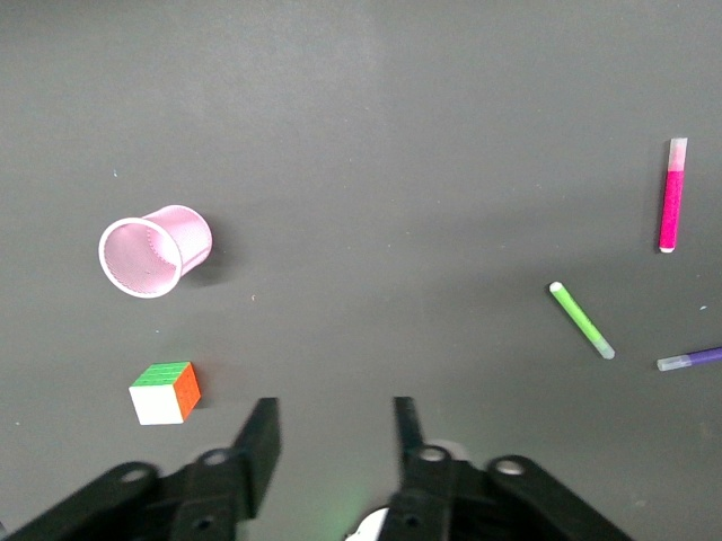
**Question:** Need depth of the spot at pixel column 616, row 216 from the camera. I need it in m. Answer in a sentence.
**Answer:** It's roughly 0.517 m from the lens.

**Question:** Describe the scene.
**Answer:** A pink cup lies on its side on a plain grey surface, with a small puzzle cube showing green, white and orange faces below it. On the right are pink, green and purple markers, the purple one cut off by the edge of the photo. Black gripper fingers reach in from the bottom, with a partly hidden white object by the right one.

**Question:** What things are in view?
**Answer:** Pink cup, puzzle cube, pink, green and purple markers, black gripper, partly hidden white object

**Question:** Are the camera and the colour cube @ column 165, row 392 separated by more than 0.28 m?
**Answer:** Yes.

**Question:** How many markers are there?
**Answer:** Three

